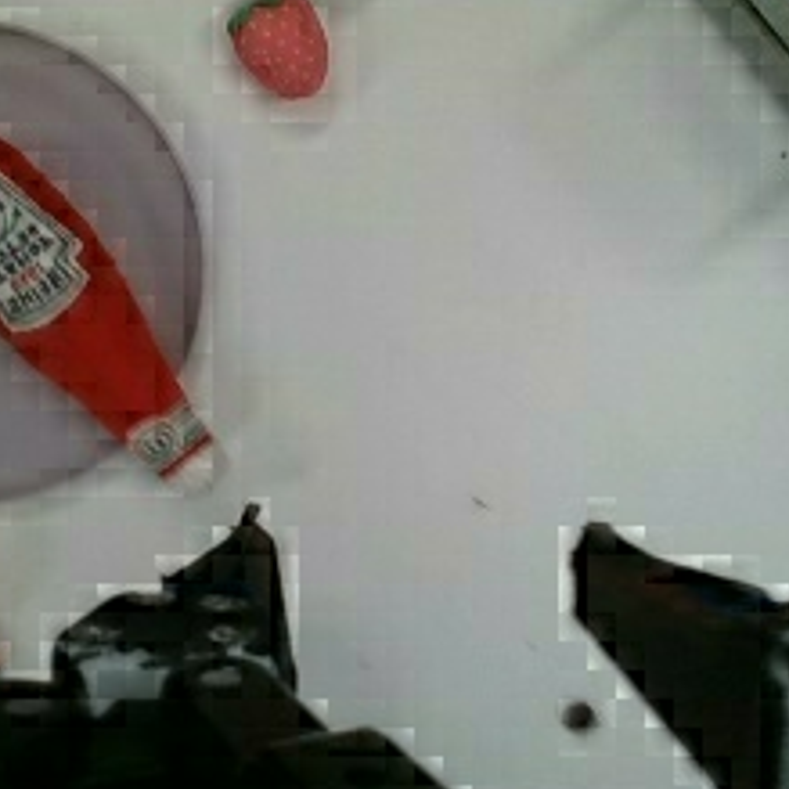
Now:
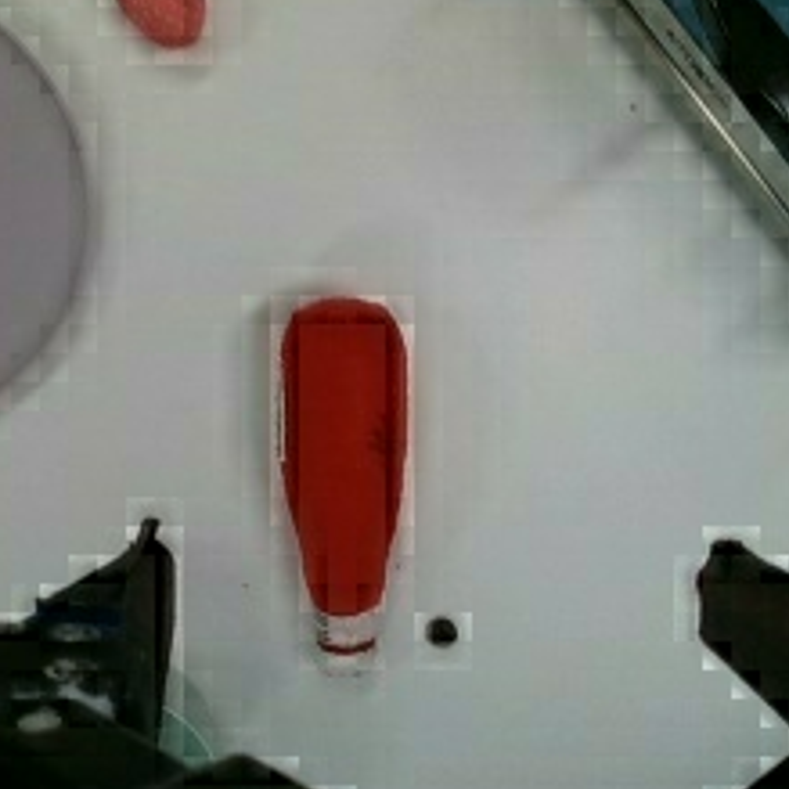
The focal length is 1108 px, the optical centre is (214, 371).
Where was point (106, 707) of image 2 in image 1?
on the gripper
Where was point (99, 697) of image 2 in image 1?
on the gripper
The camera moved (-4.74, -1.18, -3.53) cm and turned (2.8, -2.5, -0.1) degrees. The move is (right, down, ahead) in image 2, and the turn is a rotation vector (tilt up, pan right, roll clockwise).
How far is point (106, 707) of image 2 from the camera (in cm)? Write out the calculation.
In image 1: it moves with the camera, so can't triangulate
Depth ≈ 10.9 cm
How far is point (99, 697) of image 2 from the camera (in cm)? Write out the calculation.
In image 1: it moves with the camera, so can't triangulate
Depth ≈ 11.0 cm
